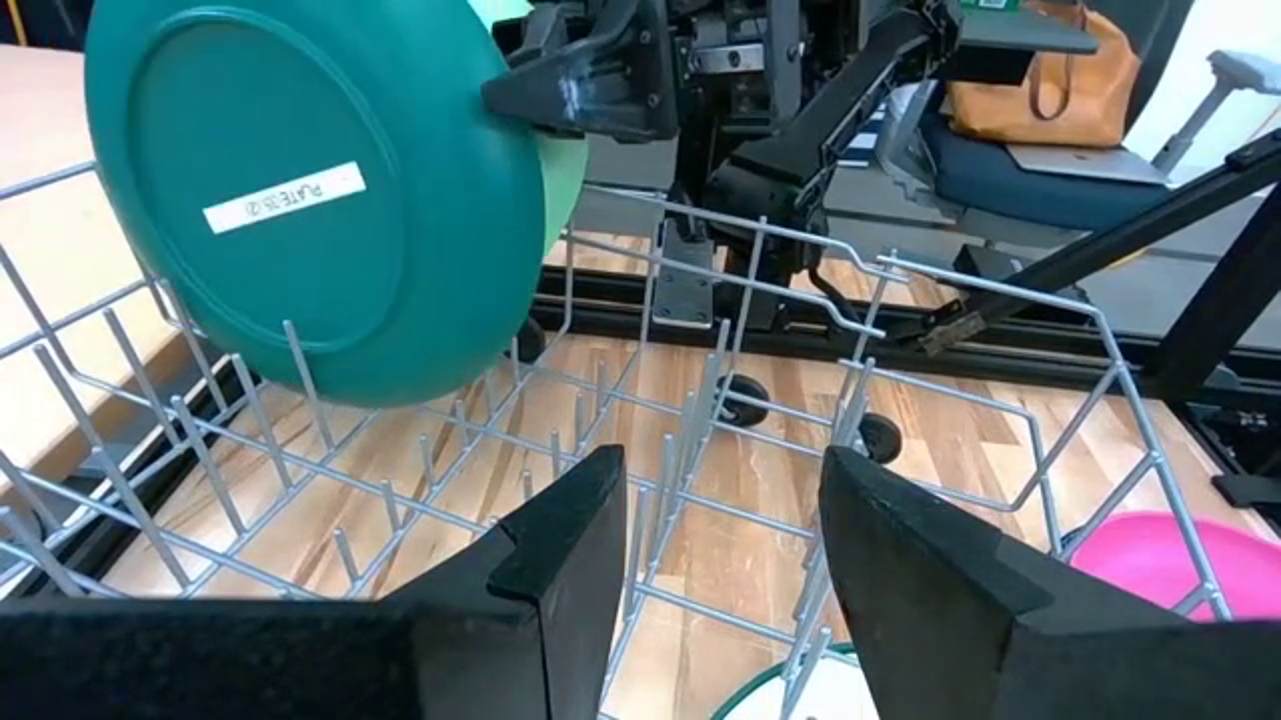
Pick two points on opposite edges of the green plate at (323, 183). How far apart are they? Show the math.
Actual span: about 18.8 cm
Edges: (113, 203), (543, 203)
Span in pixels = 543 - 113 = 430 px
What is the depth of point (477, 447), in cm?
44.6
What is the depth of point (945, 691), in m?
0.067
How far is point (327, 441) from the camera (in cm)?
38.1
